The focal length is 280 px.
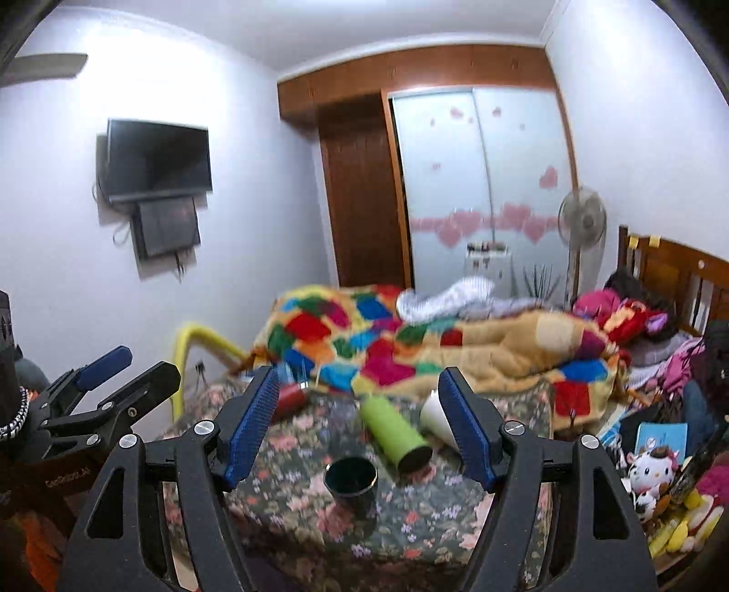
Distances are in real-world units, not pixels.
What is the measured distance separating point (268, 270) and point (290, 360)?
1430 mm

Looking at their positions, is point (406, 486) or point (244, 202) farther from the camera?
point (244, 202)

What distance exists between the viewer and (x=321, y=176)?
2.979 metres

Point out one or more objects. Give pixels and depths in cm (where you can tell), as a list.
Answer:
- cup [351,478]: 36.1 cm
- plush toy [649,469]

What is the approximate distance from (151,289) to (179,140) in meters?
0.858

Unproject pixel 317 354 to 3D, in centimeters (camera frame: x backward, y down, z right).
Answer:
(-95.6, 18.3, -13.0)

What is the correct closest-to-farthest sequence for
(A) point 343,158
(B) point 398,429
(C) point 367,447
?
(B) point 398,429 < (C) point 367,447 < (A) point 343,158

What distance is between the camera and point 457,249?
220.0cm

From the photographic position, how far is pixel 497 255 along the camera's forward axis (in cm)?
179.4

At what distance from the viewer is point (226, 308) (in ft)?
5.721

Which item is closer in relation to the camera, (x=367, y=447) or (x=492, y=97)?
(x=367, y=447)

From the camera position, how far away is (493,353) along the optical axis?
76.4 cm

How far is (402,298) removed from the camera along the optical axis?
52.07 inches

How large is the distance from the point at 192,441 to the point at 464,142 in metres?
2.426

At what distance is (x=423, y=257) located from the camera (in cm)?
232.4

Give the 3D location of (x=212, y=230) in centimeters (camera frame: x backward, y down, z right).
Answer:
(-160.9, -45.3, -91.8)

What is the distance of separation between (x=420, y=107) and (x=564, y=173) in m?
1.321

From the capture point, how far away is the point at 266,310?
2.168 m
